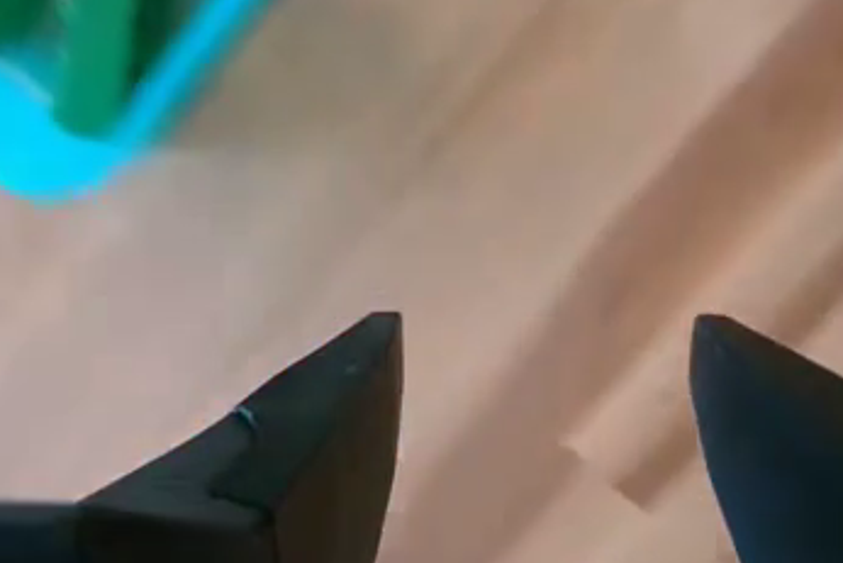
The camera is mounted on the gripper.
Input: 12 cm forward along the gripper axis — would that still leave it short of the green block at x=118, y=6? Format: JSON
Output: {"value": true}
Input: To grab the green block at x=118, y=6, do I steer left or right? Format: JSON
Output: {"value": "left"}
